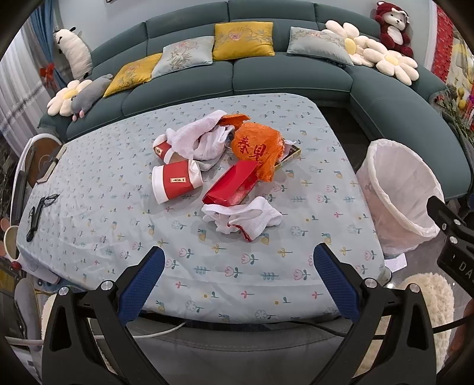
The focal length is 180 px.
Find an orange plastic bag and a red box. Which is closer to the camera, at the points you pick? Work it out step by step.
Orange plastic bag: at (257, 142), depth ~ 30.8 cm
Red box: at (237, 182), depth ~ 27.2 cm
Depths: 27.2 < 30.8
Closer to the camera: red box
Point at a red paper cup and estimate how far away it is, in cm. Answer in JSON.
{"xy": [175, 179], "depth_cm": 30.4}
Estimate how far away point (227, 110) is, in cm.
47.8
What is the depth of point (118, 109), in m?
0.882
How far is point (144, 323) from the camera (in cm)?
19.9
